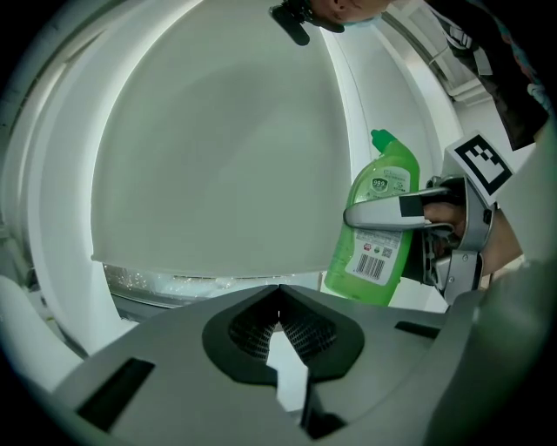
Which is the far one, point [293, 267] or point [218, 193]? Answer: Point [293, 267].
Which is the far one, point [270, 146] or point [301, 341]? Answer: Point [270, 146].
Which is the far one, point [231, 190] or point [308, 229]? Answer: Point [308, 229].
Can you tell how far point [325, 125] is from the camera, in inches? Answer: 10.3 inches.
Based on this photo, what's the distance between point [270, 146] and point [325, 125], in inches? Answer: 5.9 inches.
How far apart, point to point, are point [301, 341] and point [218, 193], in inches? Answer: 10.1 inches.
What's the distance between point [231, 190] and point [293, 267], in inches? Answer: 8.4 inches.
